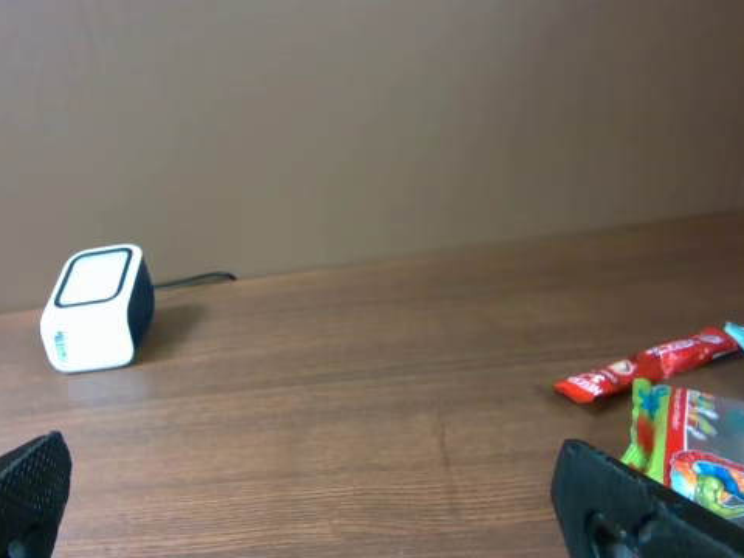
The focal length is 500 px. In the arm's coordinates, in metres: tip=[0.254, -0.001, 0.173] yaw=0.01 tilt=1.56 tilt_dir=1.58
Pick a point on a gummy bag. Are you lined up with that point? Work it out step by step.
Gummy bag: pixel (719, 450)
Spot straight below the gripper: below the image
Error right in the image ≈ 0.197 m
Error up in the image ≈ 0.133 m
Image right, in the arm's axes = (cos(yaw), sin(yaw)) = (cos(0.01), sin(0.01)) = (1.000, 0.010)
Image up, in the arm's axes = (-sin(yaw), cos(yaw)) = (-0.010, 1.000)
Move = error right × image right + error up × image up = 0.197 × (1.000, 0.010) + 0.133 × (-0.010, 1.000) = (0.196, 0.135) m
Goal = tip + move = (0.254, -0.001) + (0.196, 0.135) = (0.450, 0.134) m
Distance to move = √(0.196² + 0.135²) = 0.238 m
Lined up (within 0.02 m)? 0.238 ≥ 0.02, so no
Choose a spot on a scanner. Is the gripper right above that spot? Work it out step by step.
Scanner: pixel (99, 307)
Spot straight below the gripper: below the image
Error right in the image ≈ -0.228 m
Error up in the image ≈ 0.350 m
Image right, in the arm's axes = (cos(yaw), sin(yaw)) = (cos(0.01), sin(0.01)) = (1.000, 0.010)
Image up, in the arm's axes = (-sin(yaw), cos(yaw)) = (-0.010, 1.000)
Move = error right × image right + error up × image up = -0.228 × (1.000, 0.010) + 0.350 × (-0.010, 1.000) = (-0.232, 0.348) m
Goal = tip + move = (0.254, -0.001) + (-0.232, 0.348) = (0.022, 0.347) m
Distance to move = √((-0.232)² + 0.348²) = 0.418 m
Lined up (within 0.02 m)? 0.418 ≥ 0.02, so no
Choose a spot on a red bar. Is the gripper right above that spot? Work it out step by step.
Red bar: pixel (642, 365)
Spot straight below the gripper: below the image
Error right in the image ≈ 0.216 m
Error up in the image ≈ 0.234 m
Image right, in the arm's axes = (cos(yaw), sin(yaw)) = (cos(0.01), sin(0.01)) = (1.000, 0.010)
Image up, in the arm's axes = (-sin(yaw), cos(yaw)) = (-0.010, 1.000)
Move = error right × image right + error up × image up = 0.216 × (1.000, 0.010) + 0.234 × (-0.010, 1.000) = (0.214, 0.236) m
Goal = tip + move = (0.254, -0.001) + (0.214, 0.236) = (0.468, 0.235) m
Distance to move = √(0.214² + 0.236²) = 0.319 m
Lined up (within 0.02 m)? 0.319 ≥ 0.02, so no
